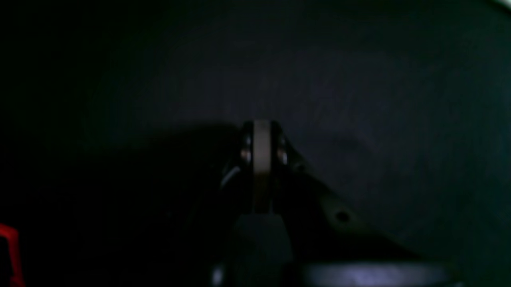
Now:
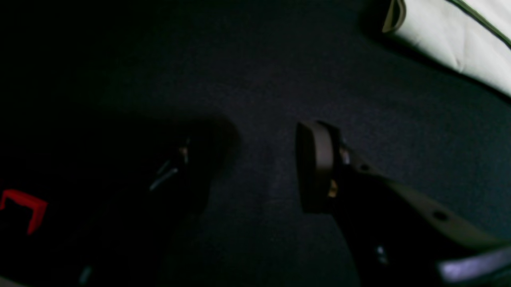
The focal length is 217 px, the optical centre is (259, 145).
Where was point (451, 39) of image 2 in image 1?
out of view
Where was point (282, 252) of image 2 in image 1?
[260, 242]
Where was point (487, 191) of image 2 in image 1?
out of view
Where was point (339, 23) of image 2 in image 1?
out of view
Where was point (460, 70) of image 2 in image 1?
out of view
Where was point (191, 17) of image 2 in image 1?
out of view
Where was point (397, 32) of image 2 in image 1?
out of view
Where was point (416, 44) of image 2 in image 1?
out of view
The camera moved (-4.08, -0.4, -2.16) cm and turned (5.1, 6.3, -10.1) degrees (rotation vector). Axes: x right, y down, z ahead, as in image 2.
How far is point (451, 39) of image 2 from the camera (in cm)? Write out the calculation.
Same point in image 1: out of view, so can't triangulate
Depth: about 15.9 cm
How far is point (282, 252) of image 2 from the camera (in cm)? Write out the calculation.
Same point in image 1: (260, 242)
Lens distortion: small
Without the rotation = (260, 242) rotated by (-5.1, -6.3, 10.1) degrees = (216, 264)
Shift in x = 216 - 282 = -66 px
Pixels from centre = 216 - 259 = -43 px
Depth = (focal length * move right - pixels from centre * move ahead) / shift = (217 * (-4.08) - (-43) * (-2.16)) / (-66) = (-885.36 - 92.88) / (-66) = -978.24 / (-66) = 14.8 cm
